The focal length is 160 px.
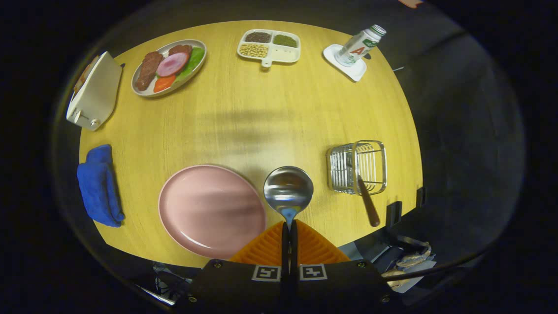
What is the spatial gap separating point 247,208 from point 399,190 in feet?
1.417

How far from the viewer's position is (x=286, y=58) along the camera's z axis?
12.54 inches

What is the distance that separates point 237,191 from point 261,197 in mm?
48

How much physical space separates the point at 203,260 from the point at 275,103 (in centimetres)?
42.2

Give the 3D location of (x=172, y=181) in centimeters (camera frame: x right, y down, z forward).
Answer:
(-19.6, 5.1, 23.9)

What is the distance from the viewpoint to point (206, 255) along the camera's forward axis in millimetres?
220

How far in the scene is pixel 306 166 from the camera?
1.016 ft

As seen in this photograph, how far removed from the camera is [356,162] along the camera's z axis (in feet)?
0.769

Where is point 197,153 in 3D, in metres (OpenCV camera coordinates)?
(-0.152, -0.008, 0.269)

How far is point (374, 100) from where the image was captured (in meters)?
0.379

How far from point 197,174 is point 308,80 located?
334mm

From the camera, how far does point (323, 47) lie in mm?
365

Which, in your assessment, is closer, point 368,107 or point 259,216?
point 259,216

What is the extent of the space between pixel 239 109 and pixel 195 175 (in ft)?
0.543

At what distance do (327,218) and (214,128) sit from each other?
31.3 cm

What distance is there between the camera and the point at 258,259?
0.255ft

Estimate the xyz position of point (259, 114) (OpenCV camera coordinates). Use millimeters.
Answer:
(-40, -95, 301)

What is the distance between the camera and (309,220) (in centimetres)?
30.0

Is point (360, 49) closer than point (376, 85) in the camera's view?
Yes

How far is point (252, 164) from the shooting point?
0.947 feet
